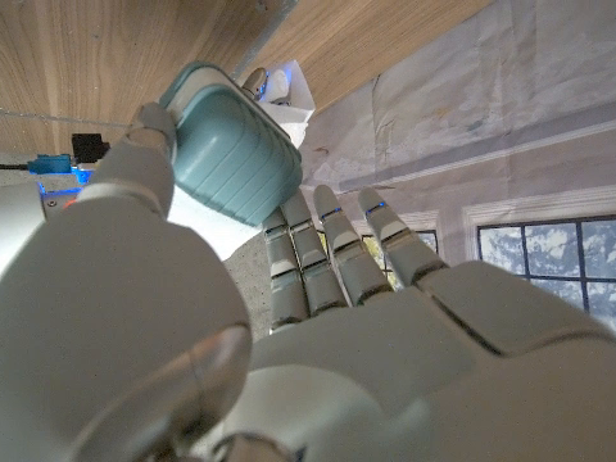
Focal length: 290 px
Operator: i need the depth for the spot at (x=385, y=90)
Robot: approx. 574 millimetres
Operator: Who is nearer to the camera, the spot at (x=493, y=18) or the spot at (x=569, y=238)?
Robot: the spot at (x=569, y=238)
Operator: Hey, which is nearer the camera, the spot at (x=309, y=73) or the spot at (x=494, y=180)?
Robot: the spot at (x=494, y=180)
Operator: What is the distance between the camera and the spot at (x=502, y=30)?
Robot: approx. 429 millimetres
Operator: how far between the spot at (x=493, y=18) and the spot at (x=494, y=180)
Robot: approx. 215 millimetres
